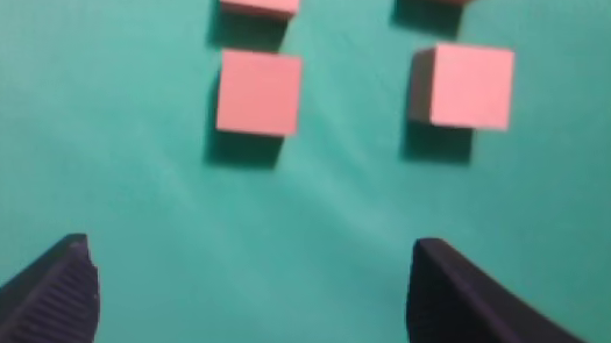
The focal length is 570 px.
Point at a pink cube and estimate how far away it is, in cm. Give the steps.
Position in the image: (261, 83)
Edge pixels: (255, 134), (263, 54)
Size in the image = sqrt((263 - 255)^2 + (134 - 54)^2) = 80 px
Physical size: about 3.1 cm
Distance from the camera = focal length * physical size / size in the image = 570 * 3.1 / 80 = 22.1 cm
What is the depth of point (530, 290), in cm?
25.6
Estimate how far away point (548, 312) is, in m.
0.26
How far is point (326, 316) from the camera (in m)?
0.25
